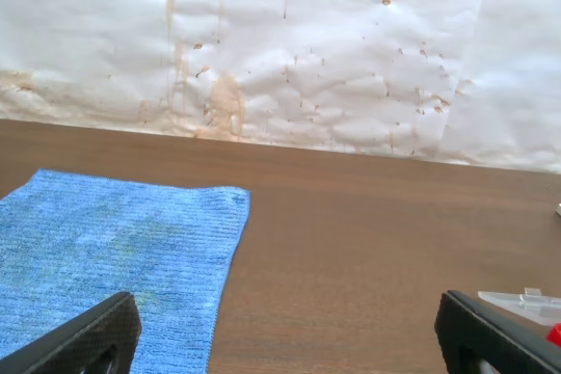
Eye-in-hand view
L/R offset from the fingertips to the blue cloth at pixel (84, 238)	22cm left
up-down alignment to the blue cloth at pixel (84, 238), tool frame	13cm down
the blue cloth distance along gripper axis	21cm
